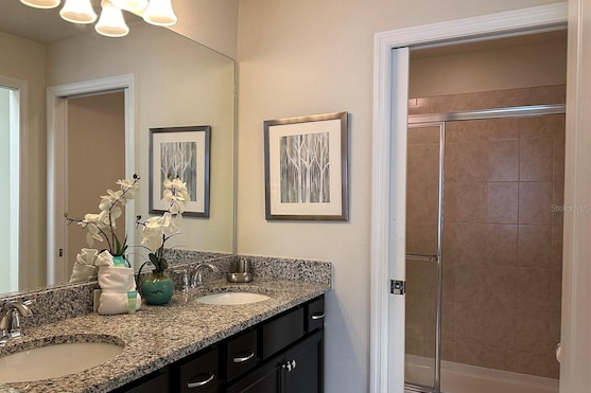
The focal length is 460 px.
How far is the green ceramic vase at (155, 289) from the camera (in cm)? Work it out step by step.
Edges: (139, 289), (174, 289)
Actual size ≈ 14.0 cm
Size in the image = 174 - 139 = 35 px
Depth = focal length · actual size / size in the image = 460 · 14.0 / 35 = 184.0 cm
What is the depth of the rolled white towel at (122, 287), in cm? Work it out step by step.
Edges: (118, 266), (118, 314)
Actual size ≈ 17.7 cm
Size in the image = 314 - 266 = 48 px
Depth = focal length · actual size / size in the image = 460 · 17.7 / 48 = 169.6 cm
